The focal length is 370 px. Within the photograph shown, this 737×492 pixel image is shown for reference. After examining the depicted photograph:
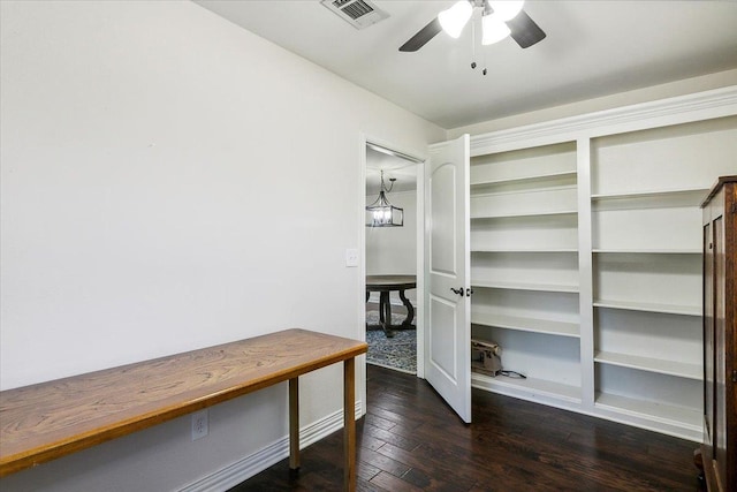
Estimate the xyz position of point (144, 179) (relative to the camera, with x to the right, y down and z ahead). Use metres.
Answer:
(-0.95, -0.28, 1.55)

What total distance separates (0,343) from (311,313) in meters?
1.37

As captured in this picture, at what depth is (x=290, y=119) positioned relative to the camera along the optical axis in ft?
7.07

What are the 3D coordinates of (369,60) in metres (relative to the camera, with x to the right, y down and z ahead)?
(0.00, -1.14, 2.24)

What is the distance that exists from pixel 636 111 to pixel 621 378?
6.31 ft

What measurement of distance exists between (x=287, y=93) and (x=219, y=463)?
6.58ft

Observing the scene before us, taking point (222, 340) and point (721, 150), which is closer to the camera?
point (222, 340)

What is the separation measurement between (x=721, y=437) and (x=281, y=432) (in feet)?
6.51

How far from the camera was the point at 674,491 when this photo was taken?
181cm

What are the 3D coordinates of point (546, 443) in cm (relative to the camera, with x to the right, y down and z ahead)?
(110, 122, 226)

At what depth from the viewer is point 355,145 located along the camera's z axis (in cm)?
257

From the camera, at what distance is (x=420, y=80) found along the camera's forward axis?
98.7 inches

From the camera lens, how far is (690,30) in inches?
77.0

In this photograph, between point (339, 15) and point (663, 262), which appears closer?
point (339, 15)

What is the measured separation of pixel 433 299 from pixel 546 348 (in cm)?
103

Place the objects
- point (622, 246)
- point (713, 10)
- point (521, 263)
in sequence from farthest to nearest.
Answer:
point (521, 263) > point (622, 246) > point (713, 10)

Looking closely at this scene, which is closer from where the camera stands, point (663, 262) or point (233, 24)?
point (233, 24)

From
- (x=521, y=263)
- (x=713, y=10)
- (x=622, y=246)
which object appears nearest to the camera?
(x=713, y=10)

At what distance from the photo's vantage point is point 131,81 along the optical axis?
151 cm

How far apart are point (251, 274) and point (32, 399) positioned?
38.3 inches

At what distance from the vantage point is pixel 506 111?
3.14 m

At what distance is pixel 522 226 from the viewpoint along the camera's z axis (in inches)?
127

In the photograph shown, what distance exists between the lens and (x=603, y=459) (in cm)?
209
